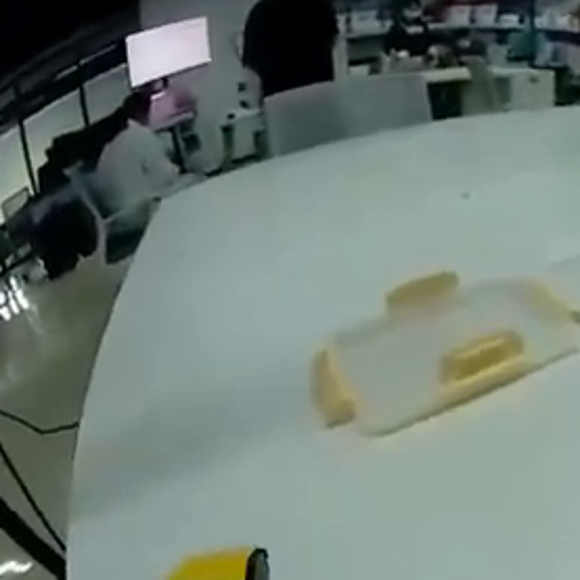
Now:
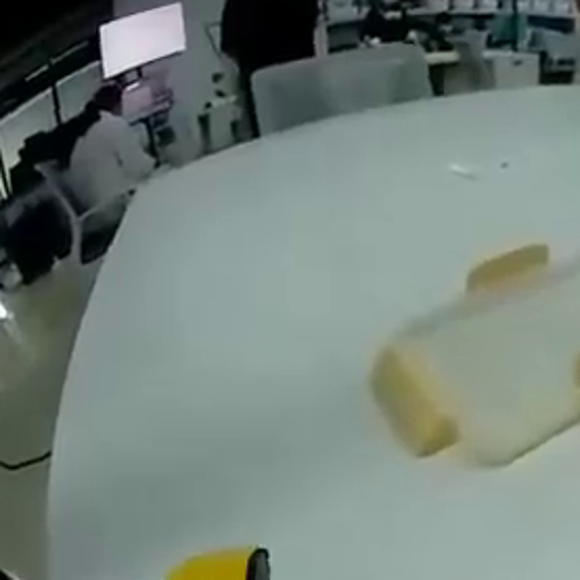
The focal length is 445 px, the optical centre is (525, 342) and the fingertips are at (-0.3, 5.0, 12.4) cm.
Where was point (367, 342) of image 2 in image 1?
[313, 345]
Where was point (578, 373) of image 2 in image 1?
[442, 374]
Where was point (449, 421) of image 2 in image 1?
[348, 404]
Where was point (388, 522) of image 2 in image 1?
[295, 469]
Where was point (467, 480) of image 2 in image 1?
[354, 447]
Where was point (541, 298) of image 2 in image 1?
[455, 314]
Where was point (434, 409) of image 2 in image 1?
[340, 395]
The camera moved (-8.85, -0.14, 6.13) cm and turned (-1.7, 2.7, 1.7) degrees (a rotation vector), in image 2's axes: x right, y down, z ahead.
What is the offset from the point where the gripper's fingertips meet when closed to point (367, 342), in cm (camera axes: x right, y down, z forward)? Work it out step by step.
In image 1: (313, 345)
Lens distortion: too large to triangulate
Depth ≈ 25.2 cm
Right of the camera ≈ -9.4 cm
Down from the camera ≈ 0.0 cm
Offset = (right, down, depth) - fingertips = (-9.4, 0.0, 25.2) - (-0.3, 5.0, 12.4) = (-9.1, -5.0, 12.8) cm
Would the fingertips close on that exact spot? no
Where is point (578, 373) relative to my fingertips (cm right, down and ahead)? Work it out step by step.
In image 1: (442, 374)
Lens distortion: small
Corrected for the turn = (442, 374) rotated by (1.7, -2.7, -1.7) degrees = (421, 364)
Parallax in x = 421 - 578 = -157 px
Pixels from centre = 421 - 525 = -104 px
Depth = (focal length × move right - pixels from centre × move ahead) / parallax = (445 × (-8.85) - (-104) × 6.13) / (-157) = (-3938.25 - (-637.52)) / (-157) = -3300.73 / (-157) = 21.0 cm
Right of the camera = (x - centre x) × depth / focal length = (578 - 525) × 21.0 / 445 = 2.5 cm
Down from the camera = (y - centre y) × depth / focal length = (373 - 342) × 21.0 / 445 = 1.5 cm
Offset = (right, down, depth) - fingertips = (2.5, 1.5, 21.0) - (-0.3, 5.0, 12.4) = (2.8, -3.5, 8.6) cm
Would the fingertips close on that exact spot? no
